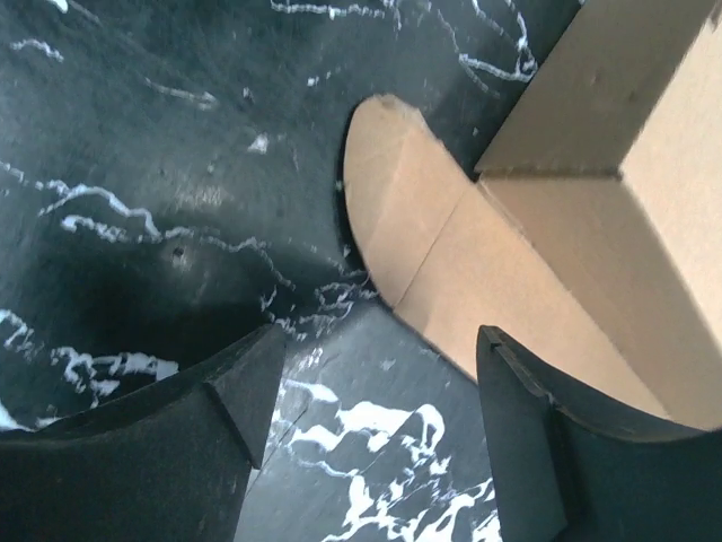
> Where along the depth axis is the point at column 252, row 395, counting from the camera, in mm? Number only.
121
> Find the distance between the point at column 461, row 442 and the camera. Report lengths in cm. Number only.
20.5
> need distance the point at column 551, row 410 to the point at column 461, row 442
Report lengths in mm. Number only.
137
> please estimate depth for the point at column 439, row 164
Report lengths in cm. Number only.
17.3
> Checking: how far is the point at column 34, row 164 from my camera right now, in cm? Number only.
12.1
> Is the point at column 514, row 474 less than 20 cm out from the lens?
Yes.
